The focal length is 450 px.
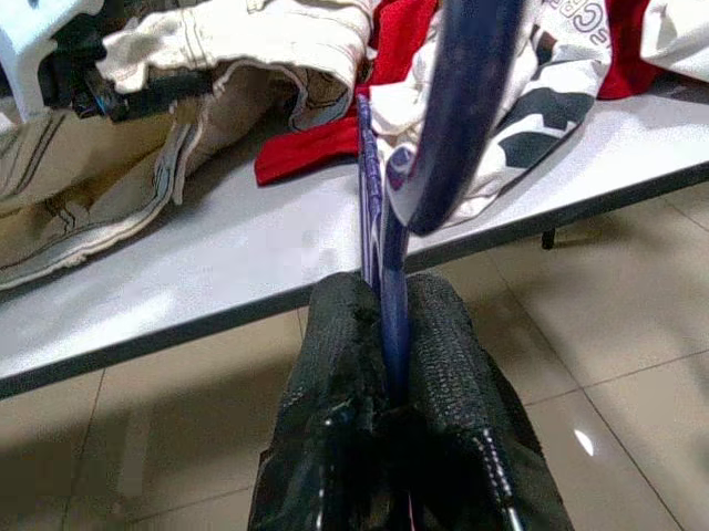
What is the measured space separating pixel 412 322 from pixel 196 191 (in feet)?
1.027

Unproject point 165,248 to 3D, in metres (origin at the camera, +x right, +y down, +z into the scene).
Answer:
(-0.126, -0.010, 0.298)

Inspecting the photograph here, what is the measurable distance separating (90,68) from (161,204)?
0.104 m

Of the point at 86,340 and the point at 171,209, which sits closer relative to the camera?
the point at 86,340

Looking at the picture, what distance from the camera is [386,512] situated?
0.058 meters

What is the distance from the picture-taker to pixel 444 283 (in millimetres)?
82

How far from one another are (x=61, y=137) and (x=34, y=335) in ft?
0.460

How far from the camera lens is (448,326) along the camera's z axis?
68mm

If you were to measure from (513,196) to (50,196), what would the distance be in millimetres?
336

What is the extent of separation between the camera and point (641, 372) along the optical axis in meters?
0.885

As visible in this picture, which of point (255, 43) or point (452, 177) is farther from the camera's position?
point (255, 43)

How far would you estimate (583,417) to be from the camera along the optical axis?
85.4 cm

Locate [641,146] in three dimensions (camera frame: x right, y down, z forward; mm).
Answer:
(180, -73, 276)

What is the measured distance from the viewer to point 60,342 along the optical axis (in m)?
0.249

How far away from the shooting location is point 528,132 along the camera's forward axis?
26.2 cm

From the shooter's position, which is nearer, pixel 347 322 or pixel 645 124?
pixel 347 322

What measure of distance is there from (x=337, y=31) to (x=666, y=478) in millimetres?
895

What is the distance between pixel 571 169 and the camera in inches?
10.68

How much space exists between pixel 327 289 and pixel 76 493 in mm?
1125

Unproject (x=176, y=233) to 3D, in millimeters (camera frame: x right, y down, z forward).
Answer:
(-123, -20, 308)

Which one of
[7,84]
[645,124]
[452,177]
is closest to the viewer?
[452,177]

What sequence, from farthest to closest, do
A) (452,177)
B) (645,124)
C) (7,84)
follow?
(645,124), (7,84), (452,177)

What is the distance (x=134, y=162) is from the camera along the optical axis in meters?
0.374
